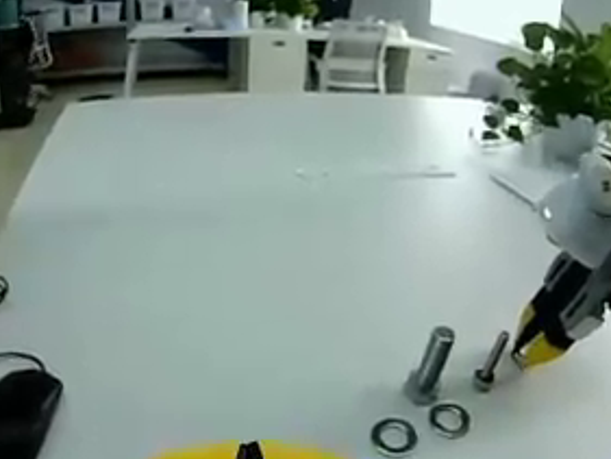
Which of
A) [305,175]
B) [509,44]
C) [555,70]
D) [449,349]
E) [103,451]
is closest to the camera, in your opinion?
[103,451]

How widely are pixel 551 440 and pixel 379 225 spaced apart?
0.37 meters

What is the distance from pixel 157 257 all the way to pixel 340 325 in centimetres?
22.2

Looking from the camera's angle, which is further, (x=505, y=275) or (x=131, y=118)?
(x=131, y=118)

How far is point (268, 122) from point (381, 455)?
2.637 feet

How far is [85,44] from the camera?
15.157 feet

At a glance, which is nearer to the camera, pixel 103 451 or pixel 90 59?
pixel 103 451

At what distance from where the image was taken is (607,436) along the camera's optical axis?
1.067 ft

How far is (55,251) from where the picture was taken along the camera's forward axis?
0.49m

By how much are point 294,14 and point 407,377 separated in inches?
137.22

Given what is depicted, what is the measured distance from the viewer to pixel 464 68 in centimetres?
367.1

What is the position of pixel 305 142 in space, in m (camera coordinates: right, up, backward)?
(0.002, 0.171, -0.899)

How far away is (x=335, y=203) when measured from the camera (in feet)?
2.20

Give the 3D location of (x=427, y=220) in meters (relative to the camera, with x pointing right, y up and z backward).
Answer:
(0.177, 0.013, -0.654)

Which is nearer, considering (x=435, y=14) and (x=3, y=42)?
(x=3, y=42)

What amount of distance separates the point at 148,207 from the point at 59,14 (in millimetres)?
5219

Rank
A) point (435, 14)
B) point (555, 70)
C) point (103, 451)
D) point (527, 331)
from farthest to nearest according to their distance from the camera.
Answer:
1. point (435, 14)
2. point (555, 70)
3. point (527, 331)
4. point (103, 451)

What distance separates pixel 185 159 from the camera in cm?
77.5

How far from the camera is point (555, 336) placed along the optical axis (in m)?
0.36

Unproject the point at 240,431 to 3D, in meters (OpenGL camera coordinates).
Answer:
(-0.046, -0.152, -0.321)

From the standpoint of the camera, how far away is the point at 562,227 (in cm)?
31.4

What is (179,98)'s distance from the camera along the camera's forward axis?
1150mm

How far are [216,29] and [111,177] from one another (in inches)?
107.23
